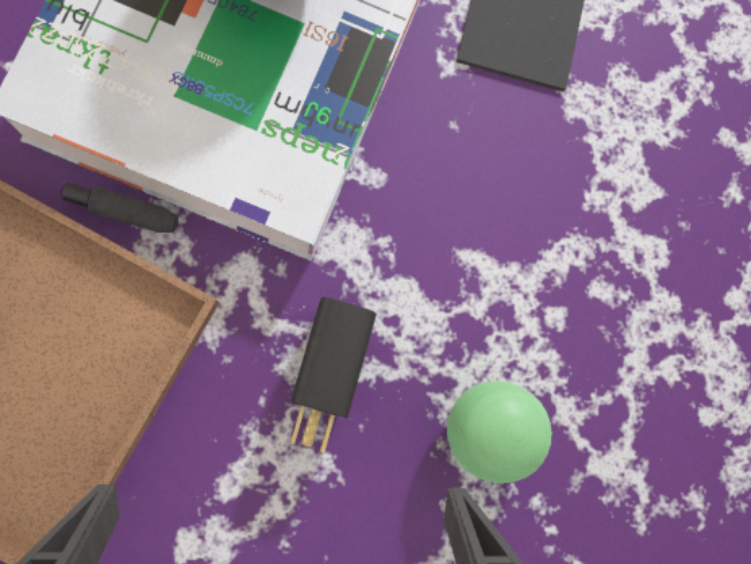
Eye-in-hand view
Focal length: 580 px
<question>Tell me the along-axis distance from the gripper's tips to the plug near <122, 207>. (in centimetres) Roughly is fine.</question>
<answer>approximately 13 centimeters</answer>
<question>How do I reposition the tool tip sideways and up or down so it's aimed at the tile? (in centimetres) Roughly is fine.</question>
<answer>11 centimeters to the right and 12 centimeters up</answer>
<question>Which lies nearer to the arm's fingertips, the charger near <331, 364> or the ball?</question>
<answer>the charger</answer>
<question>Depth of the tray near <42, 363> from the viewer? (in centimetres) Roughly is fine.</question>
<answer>approximately 26 centimeters</answer>
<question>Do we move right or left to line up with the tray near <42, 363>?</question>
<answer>left</answer>
